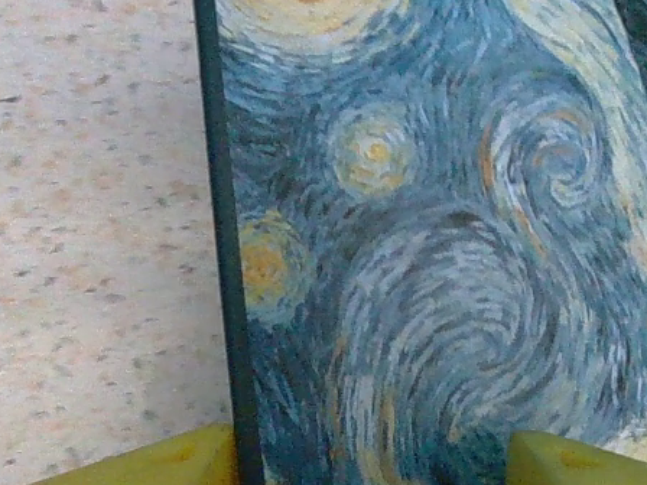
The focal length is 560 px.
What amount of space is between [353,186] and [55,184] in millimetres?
104

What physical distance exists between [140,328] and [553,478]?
0.119 m

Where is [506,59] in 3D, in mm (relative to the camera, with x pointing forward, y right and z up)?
(98, 33, 33)

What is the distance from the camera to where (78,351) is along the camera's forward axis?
0.155m

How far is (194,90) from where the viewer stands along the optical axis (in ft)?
0.551

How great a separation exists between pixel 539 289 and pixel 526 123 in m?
0.029

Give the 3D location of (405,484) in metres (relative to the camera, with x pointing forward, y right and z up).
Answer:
(0.087, 0.013, -0.038)

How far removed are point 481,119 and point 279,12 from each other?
3.8 centimetres

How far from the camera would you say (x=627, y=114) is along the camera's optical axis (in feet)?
0.330

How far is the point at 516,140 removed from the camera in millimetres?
97

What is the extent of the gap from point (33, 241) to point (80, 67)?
0.051 m

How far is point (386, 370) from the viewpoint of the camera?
0.089m

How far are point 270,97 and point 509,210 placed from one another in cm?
4.4

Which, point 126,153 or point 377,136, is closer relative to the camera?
point 377,136

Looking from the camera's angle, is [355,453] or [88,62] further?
[88,62]

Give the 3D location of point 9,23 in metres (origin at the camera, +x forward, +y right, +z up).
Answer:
(0.163, -0.087, 0.061)

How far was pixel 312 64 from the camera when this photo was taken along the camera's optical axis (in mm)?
93

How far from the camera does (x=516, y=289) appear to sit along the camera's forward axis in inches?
3.69

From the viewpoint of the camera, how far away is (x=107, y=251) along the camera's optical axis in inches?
6.26

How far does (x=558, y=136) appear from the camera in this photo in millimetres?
98
